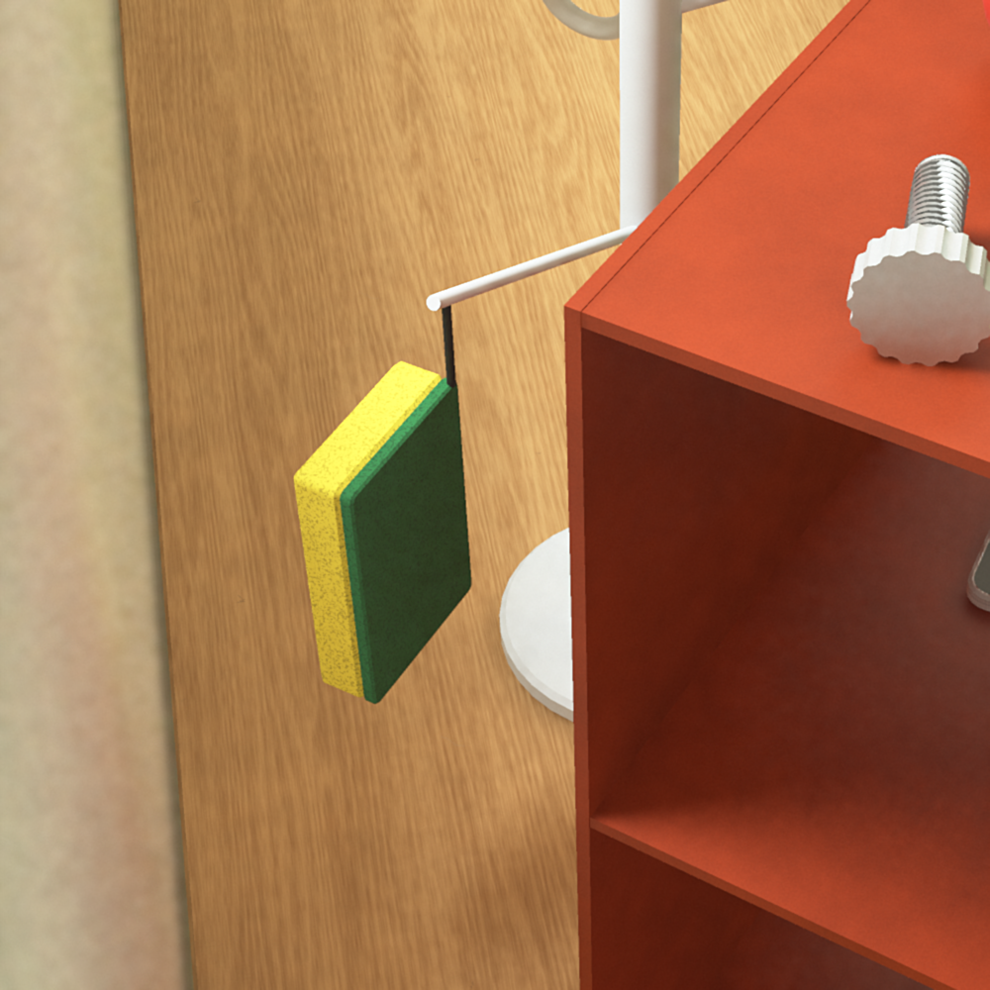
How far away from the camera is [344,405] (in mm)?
1299

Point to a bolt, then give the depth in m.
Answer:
(925, 275), 0.602 m

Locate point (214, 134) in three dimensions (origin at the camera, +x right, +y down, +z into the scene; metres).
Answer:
(-0.178, -0.229, 1.491)

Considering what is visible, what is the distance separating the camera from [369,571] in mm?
873

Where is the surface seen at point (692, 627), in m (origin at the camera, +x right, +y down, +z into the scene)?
(0.069, 0.046, 0.820)

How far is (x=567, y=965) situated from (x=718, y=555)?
28.3 centimetres

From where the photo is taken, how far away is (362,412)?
0.872 meters

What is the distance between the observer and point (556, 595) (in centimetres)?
116.9

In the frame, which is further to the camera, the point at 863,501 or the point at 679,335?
the point at 863,501

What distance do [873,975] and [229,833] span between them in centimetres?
30.0

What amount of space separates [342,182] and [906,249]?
88.2cm

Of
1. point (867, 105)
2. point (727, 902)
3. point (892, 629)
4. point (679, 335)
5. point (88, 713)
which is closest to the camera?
point (679, 335)

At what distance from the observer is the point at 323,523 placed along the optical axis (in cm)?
85.8

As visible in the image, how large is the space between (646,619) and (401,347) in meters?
0.578

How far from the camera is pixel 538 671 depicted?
113.3cm

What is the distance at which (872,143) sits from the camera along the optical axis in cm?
69.6

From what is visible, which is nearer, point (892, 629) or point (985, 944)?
point (985, 944)

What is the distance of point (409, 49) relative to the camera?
155.2 centimetres
